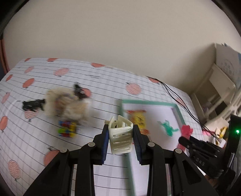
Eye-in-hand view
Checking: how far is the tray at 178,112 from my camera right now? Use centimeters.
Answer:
30.5 centimeters
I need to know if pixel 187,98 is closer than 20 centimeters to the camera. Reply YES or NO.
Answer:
NO
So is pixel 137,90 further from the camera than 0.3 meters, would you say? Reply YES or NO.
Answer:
YES
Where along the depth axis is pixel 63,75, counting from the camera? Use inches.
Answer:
12.5 inches
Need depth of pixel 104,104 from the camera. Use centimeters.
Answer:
27.9 centimeters
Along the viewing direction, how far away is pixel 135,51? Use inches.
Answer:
15.5 inches
